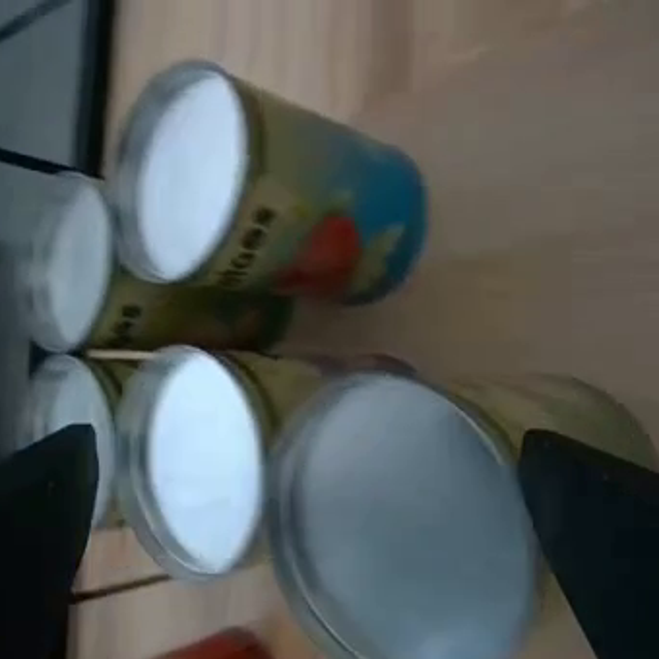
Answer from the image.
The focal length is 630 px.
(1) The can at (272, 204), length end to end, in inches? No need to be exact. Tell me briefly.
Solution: Physically, the can at (272, 204) is about 5 inches in length.
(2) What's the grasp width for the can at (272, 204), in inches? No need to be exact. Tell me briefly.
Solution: To grasp the can at (272, 204), the gripper must open about 2 inches.
